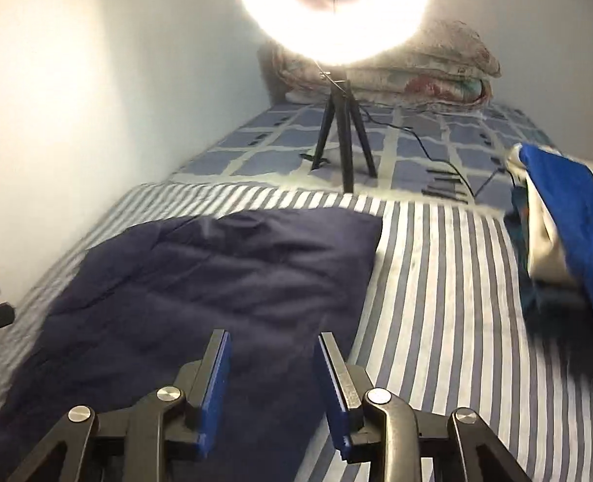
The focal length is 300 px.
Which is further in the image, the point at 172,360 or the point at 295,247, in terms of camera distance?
the point at 295,247

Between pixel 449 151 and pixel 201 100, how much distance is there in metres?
0.59

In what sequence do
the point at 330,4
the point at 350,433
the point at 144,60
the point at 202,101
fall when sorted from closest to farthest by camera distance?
1. the point at 350,433
2. the point at 330,4
3. the point at 144,60
4. the point at 202,101

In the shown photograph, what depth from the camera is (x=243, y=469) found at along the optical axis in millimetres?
134

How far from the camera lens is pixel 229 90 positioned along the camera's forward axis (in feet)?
2.57

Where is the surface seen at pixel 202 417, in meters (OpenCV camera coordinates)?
(-0.022, 0.043, 0.062)

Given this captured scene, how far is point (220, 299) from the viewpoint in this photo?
0.24 m

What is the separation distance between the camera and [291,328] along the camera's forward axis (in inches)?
8.37

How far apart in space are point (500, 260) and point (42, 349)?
49.0 cm

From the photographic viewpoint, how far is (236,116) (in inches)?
33.14

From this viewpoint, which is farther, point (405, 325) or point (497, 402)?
point (405, 325)

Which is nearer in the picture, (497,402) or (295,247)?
(497,402)

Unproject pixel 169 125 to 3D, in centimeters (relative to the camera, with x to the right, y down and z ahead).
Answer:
(-27.2, -25.7, 58.1)

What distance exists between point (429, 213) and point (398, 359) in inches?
8.33

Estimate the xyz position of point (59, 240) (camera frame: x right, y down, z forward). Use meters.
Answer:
(-0.364, -0.007, 0.359)

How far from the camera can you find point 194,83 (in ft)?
2.09

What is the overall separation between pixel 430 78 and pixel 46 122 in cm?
90.9

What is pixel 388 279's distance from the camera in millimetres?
285

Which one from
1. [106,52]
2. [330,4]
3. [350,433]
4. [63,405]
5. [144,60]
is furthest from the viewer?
[144,60]

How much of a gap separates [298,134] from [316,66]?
325mm

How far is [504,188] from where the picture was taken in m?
0.41

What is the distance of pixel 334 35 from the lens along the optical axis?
0.27m

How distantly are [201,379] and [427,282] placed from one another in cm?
25.4
